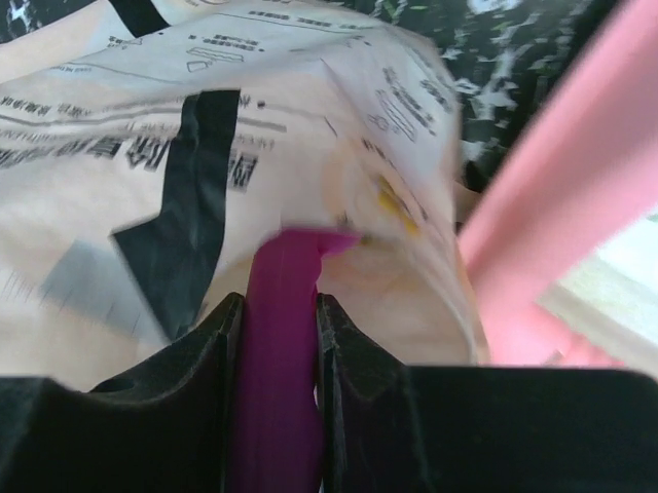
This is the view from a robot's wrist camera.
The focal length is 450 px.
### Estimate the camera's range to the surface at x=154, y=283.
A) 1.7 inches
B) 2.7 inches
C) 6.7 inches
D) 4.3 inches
D)

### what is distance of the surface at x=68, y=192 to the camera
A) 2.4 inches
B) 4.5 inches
B)

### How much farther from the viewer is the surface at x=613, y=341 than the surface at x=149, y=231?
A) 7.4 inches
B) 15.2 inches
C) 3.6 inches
A)

